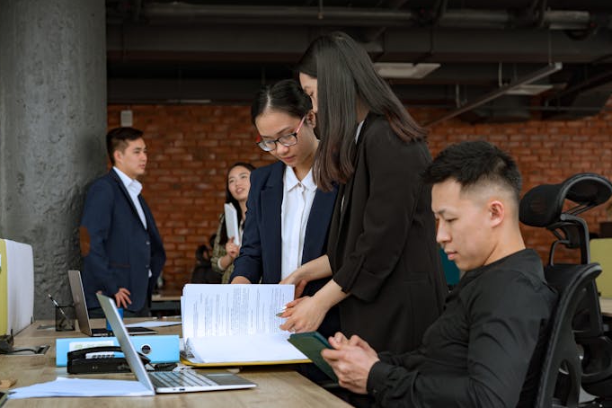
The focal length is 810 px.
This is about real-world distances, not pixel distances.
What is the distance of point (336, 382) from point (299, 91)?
94 cm

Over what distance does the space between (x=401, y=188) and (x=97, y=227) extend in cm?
252

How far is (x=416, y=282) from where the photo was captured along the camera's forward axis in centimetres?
209

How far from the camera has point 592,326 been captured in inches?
133

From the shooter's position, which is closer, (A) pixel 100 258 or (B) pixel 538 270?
(B) pixel 538 270

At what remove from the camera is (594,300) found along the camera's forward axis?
331 centimetres

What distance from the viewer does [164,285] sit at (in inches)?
405

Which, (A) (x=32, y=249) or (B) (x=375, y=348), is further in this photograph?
(A) (x=32, y=249)

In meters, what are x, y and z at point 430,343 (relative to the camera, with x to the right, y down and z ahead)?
(0.27, 0.30, 1.75)

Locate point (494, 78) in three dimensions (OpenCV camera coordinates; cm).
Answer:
(221, -147, 957)

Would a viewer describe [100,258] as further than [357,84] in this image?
Yes

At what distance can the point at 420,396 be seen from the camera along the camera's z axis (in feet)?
5.28

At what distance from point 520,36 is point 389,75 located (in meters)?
1.50

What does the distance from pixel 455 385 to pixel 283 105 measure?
1220 millimetres

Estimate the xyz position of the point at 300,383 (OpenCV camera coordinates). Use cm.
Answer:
(-1, 39, 176)

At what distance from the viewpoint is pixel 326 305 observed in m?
2.06

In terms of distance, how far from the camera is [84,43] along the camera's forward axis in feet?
14.3

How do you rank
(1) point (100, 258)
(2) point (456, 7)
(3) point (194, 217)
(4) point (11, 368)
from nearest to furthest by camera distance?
(4) point (11, 368) < (1) point (100, 258) < (2) point (456, 7) < (3) point (194, 217)

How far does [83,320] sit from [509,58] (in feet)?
20.5

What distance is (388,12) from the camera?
7.01 m

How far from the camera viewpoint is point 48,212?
424cm

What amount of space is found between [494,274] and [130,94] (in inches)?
340

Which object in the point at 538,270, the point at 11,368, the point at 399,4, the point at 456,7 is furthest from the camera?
the point at 456,7
